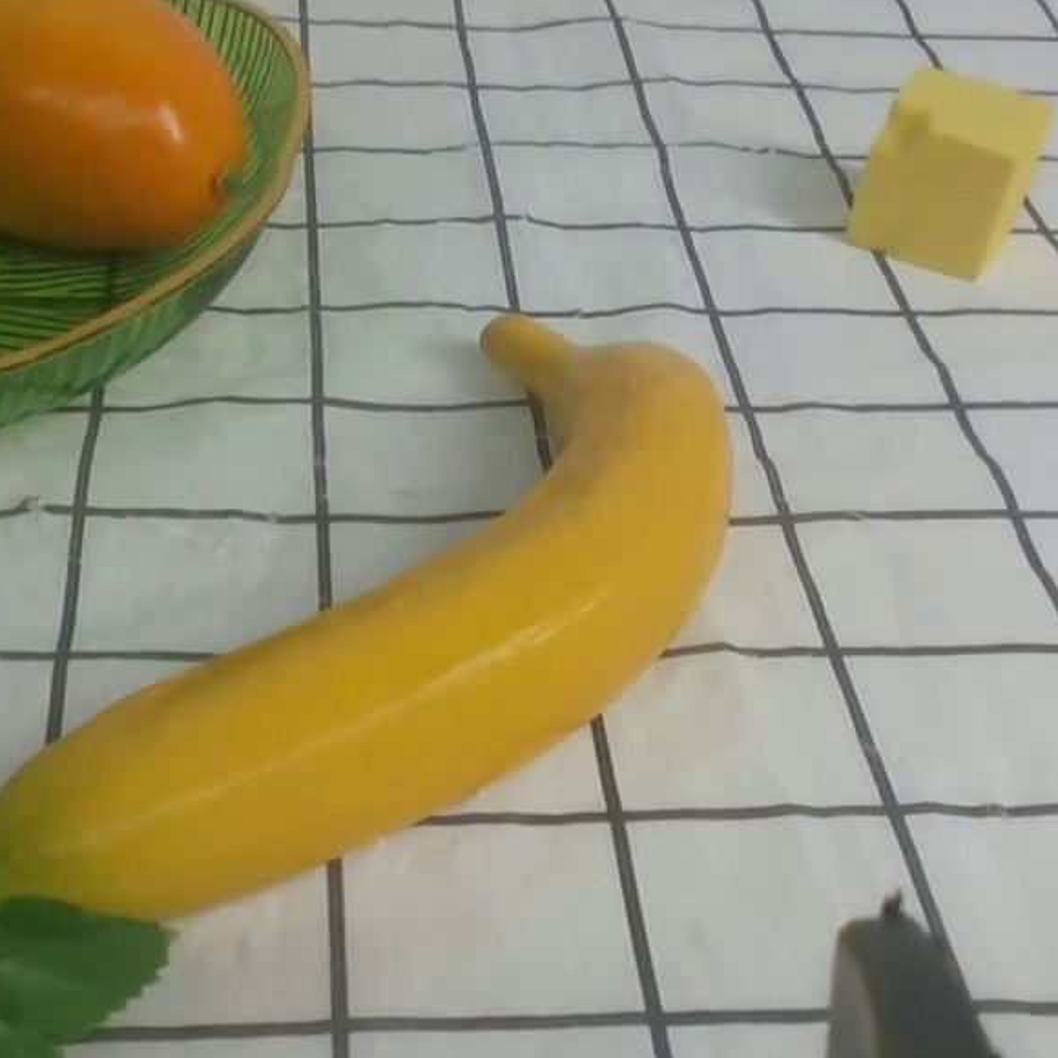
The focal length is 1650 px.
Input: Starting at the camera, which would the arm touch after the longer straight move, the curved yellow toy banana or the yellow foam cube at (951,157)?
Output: the yellow foam cube
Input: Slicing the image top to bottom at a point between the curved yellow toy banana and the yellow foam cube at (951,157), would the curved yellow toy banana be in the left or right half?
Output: left
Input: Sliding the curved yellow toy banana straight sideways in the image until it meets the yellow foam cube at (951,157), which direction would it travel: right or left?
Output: right
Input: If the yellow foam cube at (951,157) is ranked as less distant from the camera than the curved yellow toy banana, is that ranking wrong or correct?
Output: wrong
